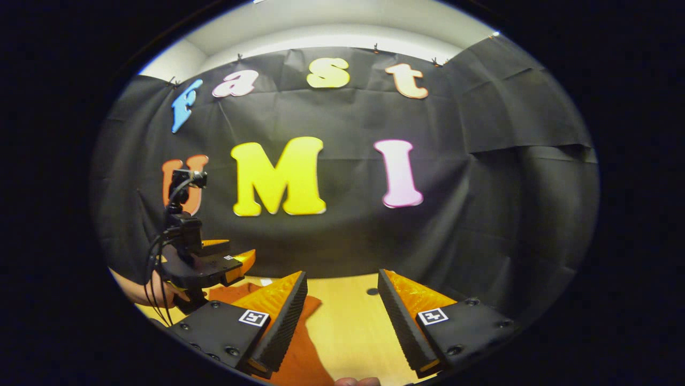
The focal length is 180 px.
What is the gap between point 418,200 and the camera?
2.180ft

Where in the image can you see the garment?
(302,351)

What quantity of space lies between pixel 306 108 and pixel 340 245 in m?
0.651

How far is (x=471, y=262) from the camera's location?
22.50 inches

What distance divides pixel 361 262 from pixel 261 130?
0.753 metres

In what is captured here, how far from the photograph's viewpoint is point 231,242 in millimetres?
572

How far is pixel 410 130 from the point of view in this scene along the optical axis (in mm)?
652

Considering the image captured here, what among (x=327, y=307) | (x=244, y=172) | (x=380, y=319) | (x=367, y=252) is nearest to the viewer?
(x=380, y=319)

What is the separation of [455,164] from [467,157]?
0.099m

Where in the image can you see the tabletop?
(354, 332)

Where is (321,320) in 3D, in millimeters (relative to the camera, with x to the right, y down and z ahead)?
(-70, 440, 399)

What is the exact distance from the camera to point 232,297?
0.420m

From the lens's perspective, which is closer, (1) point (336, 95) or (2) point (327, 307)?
(2) point (327, 307)

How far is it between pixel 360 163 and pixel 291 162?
25.7 centimetres

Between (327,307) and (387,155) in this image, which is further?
(387,155)

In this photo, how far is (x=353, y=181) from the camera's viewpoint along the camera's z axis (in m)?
0.632

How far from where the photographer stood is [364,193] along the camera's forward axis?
0.638 metres

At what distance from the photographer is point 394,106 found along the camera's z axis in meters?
0.646

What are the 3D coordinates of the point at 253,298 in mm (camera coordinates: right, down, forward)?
(-61, 77, 83)
